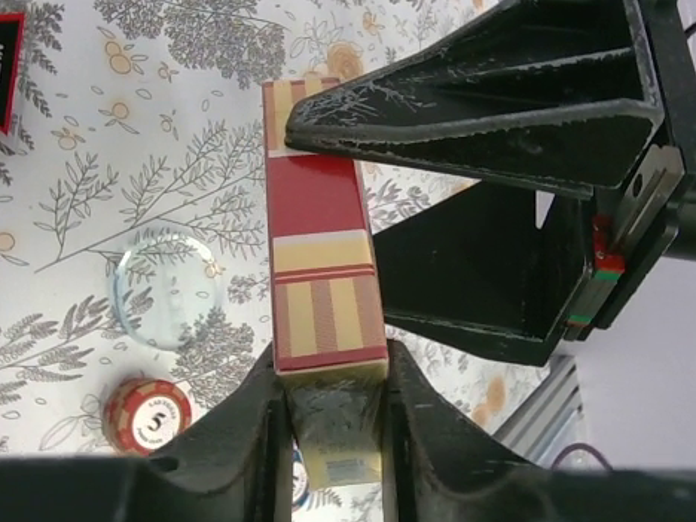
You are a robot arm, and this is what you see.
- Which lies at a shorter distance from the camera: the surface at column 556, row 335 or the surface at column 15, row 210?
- The surface at column 556, row 335
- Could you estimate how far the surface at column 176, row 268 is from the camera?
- About 316 mm
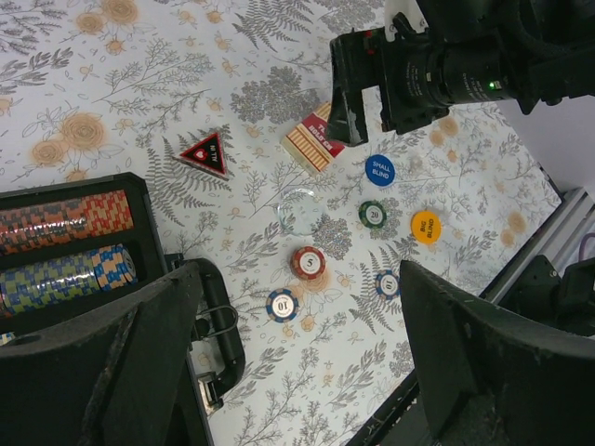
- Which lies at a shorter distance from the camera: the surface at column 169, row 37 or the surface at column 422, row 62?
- The surface at column 422, row 62
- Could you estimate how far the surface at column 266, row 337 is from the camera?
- About 421 mm
